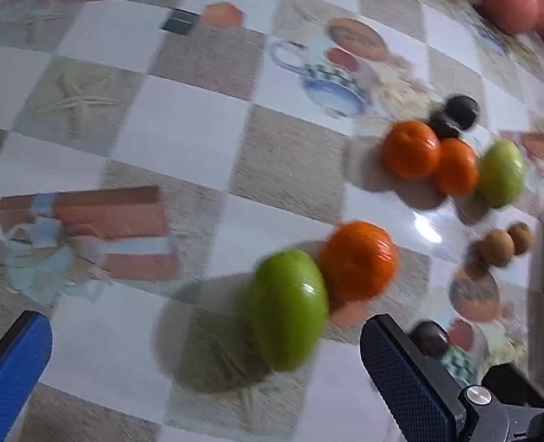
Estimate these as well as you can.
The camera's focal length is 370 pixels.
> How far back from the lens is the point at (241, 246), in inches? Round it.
The point at (241, 246) sits about 7 inches away.
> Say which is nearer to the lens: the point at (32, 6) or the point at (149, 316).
The point at (149, 316), by the look of it.
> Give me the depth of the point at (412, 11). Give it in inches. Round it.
Close to 11 inches.
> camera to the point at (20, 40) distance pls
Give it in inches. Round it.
Looks like 7 inches.
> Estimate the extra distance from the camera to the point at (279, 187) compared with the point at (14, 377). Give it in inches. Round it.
It's 5 inches deeper.
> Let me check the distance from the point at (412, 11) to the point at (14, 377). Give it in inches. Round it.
I get 15 inches.
